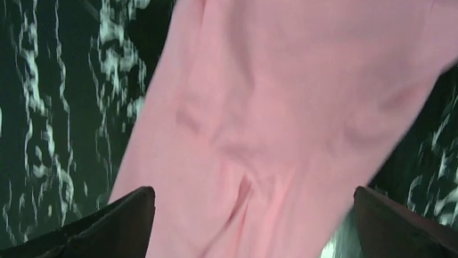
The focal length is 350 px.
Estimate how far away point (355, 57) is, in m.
0.299
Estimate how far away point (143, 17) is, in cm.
33.8
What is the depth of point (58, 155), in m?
0.386
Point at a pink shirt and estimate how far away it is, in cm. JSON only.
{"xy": [306, 84], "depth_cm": 31.2}
